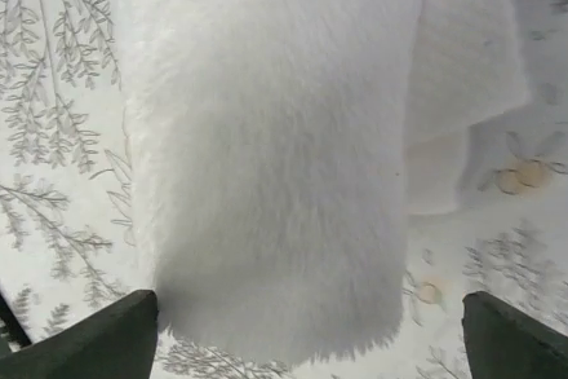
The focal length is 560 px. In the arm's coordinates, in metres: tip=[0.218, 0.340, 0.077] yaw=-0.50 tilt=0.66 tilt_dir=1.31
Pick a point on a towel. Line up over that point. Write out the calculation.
Towel: pixel (271, 4)
Spot straight below the gripper: (309, 299)
Error right in the picture: about -0.007 m
Error up in the picture: about 0.074 m
Picture right, in the arm's axes = (cos(yaw), sin(yaw)) = (cos(-0.50), sin(-0.50)) = (0.878, -0.479)
Picture up, in the arm's axes = (-sin(yaw), cos(yaw)) = (0.479, 0.878)
Move = error right * picture right + error up * picture up = -0.007 * (0.878, -0.479) + 0.074 * (0.479, 0.878) = (0.029, 0.068) m
Goal = tip + move = (0.218, 0.340) + (0.029, 0.068) = (0.247, 0.408) m
Length of the move = sqrt(0.029^2 + 0.068^2) = 0.074 m
Lined up already (within 0.02 m)? 0.074 >= 0.02, so no
